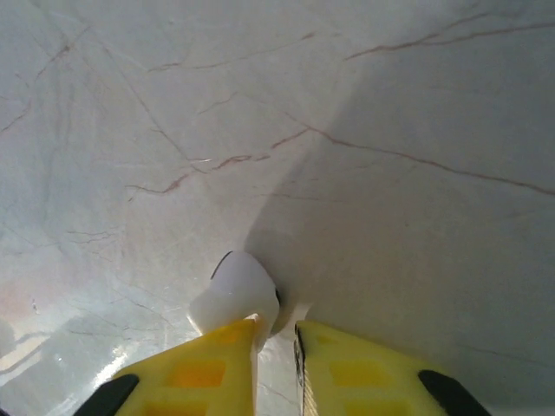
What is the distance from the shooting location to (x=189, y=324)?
4.68 inches

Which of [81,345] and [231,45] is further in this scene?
[81,345]

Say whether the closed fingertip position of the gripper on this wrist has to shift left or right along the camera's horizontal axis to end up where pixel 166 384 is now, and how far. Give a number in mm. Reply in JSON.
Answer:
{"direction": "left", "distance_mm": 21}

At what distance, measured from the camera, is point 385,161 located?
0.213 ft

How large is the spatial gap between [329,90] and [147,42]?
50 millimetres

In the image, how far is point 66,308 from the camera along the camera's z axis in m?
0.173

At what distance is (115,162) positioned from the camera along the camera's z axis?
109 mm

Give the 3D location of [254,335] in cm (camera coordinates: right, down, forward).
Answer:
(-0.5, 3.0, 8.1)

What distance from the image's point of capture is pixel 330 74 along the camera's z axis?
0.065m

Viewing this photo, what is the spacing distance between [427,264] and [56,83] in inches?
4.82

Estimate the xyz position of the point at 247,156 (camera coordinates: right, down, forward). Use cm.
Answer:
(-0.6, -1.3, 8.1)

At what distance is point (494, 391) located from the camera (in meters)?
0.069

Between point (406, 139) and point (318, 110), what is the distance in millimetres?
18

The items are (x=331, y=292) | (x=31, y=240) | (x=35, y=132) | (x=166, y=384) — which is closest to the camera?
(x=166, y=384)

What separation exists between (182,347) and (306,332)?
28 millimetres

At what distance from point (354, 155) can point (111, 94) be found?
2.92 inches

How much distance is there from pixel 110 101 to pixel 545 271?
112mm

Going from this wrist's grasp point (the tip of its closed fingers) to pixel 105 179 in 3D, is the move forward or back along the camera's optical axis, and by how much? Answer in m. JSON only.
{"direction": "forward", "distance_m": 0.022}

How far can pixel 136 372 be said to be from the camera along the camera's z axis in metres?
0.064

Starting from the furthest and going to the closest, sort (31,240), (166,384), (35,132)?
1. (31,240)
2. (35,132)
3. (166,384)

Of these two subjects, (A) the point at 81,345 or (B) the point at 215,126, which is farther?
(A) the point at 81,345

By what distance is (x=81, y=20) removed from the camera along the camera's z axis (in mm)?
95

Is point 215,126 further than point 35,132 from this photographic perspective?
No

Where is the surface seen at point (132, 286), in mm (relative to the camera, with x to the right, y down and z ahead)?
(-54, 30, 130)

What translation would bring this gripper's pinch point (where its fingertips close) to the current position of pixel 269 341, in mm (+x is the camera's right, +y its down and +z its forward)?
(-3, 4, 8)

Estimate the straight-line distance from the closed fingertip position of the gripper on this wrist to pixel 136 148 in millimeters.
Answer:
68

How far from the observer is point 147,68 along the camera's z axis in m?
0.088
